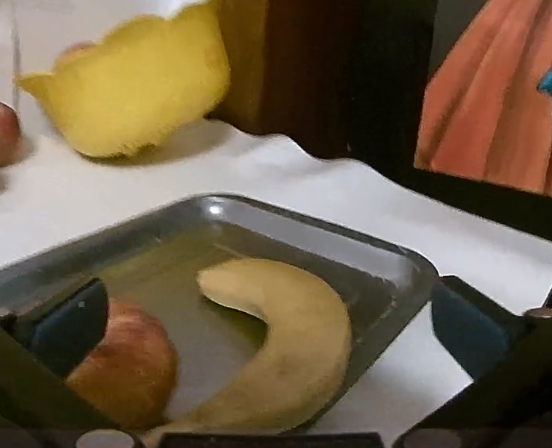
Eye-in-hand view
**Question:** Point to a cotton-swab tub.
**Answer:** Not visible.

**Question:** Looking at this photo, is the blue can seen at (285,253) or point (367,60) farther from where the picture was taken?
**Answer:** Not visible.

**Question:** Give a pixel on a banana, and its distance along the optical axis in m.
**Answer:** (293,343), 0.228 m

